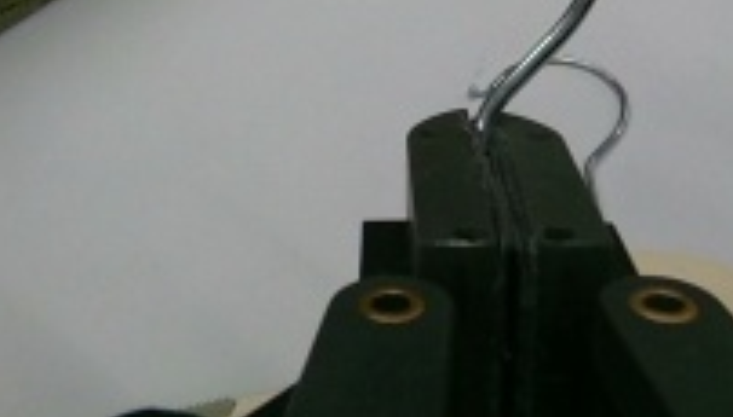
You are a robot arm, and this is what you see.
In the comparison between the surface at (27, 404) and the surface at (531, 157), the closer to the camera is the surface at (531, 157).
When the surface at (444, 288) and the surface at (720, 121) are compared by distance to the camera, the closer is the surface at (444, 288).
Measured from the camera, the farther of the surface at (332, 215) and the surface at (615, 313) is the surface at (332, 215).
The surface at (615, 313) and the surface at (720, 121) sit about 197 millimeters from each other.
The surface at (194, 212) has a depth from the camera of 257 millimeters.
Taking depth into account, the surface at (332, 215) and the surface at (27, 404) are 99 millimeters apart.
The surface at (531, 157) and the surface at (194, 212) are 170 millimeters apart.
